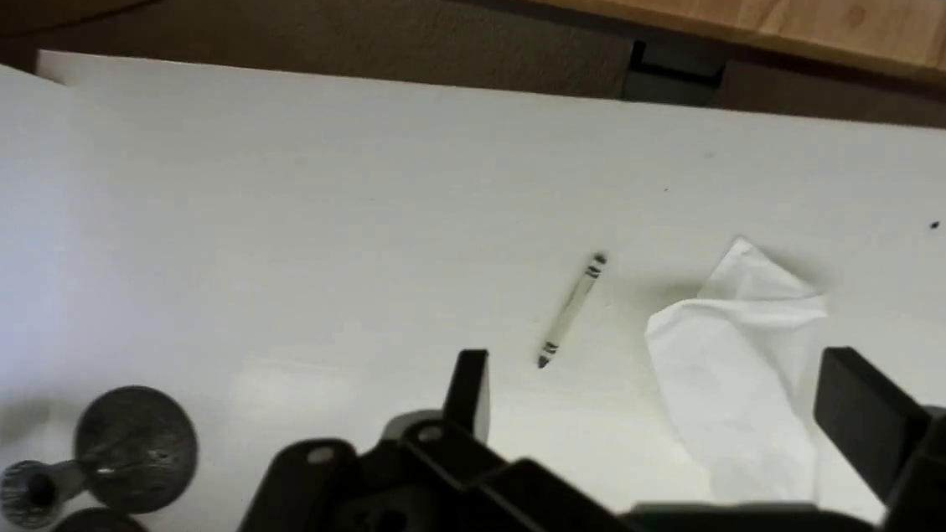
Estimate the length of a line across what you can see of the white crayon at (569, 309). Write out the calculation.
Actual span ≈ 9.3 cm
Edge pixels: (538, 366), (603, 252)
Span in the image = sqrt((603 - 538)^2 + (366 - 252)^2) = 131 px
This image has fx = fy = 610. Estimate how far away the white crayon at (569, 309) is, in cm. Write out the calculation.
Distance = focal length * actual span / span in the image = 610 * 9.3 / 131 = 43.3 cm
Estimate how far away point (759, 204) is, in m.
0.42
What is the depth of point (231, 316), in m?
0.46
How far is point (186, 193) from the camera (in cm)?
45.0
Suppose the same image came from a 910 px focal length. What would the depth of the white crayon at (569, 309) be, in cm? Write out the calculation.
Distance = focal length * actual span / span in the image = 910 * 9.3 / 131 = 64.6 cm
